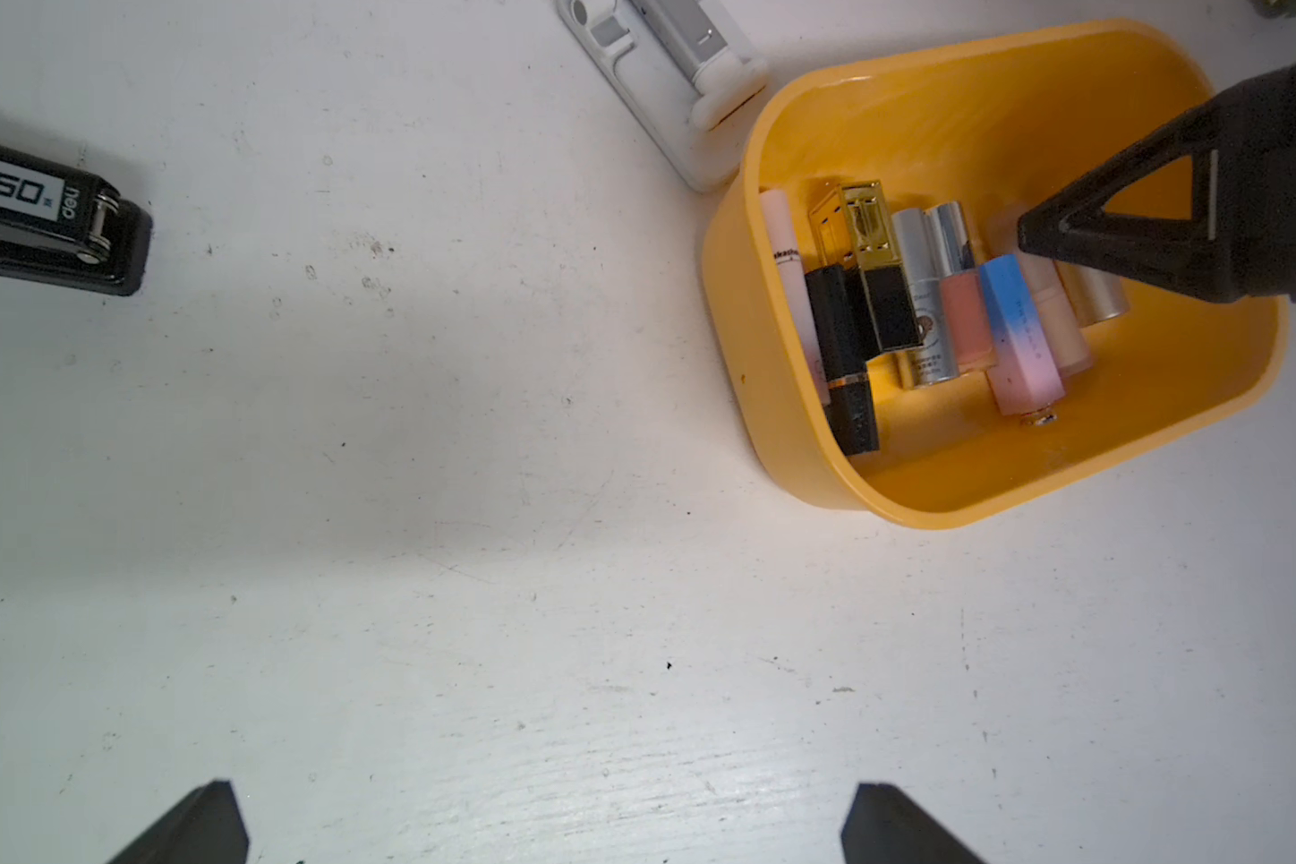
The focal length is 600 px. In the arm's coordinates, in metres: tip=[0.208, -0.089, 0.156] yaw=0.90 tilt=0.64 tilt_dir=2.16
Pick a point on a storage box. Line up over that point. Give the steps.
Storage box: at (984, 123)
Going straight down, the gripper lands at: (481, 665)
Offset right in the picture ≈ 0.231 m
Offset up in the picture ≈ 0.232 m
Picture right, in the arm's axes = (cos(yaw), sin(yaw)) = (cos(0.90), sin(0.90)) = (0.622, 0.783)
Picture up, in the arm's axes = (-sin(yaw), cos(yaw)) = (-0.783, 0.622)
Move = offset right × picture right + offset up × picture up = 0.231 × (0.622, 0.783) + 0.232 × (-0.783, 0.622) = (-0.038, 0.325) m
New position = tip + move = (0.208, -0.089) + (-0.038, 0.325) = (0.170, 0.236) m
Length of the move = √((-0.038)² + 0.325²) = 0.327 m
Lined up to begin with (within 0.02 m)? 0.327 ≥ 0.02, so no
